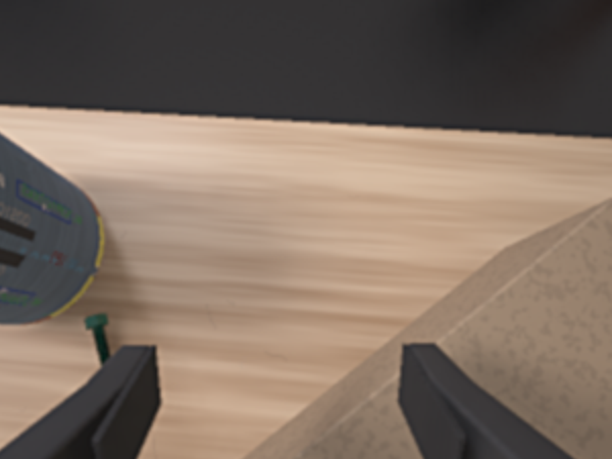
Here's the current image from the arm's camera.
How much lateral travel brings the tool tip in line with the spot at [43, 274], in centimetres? Left by 9cm
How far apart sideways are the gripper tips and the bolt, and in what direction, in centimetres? Left by 8cm
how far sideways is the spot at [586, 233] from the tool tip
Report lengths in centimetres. Right by 9cm
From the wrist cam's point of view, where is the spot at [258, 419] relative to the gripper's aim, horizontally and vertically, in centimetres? Left by 1cm / down by 6cm
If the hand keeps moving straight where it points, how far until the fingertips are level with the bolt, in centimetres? 8cm
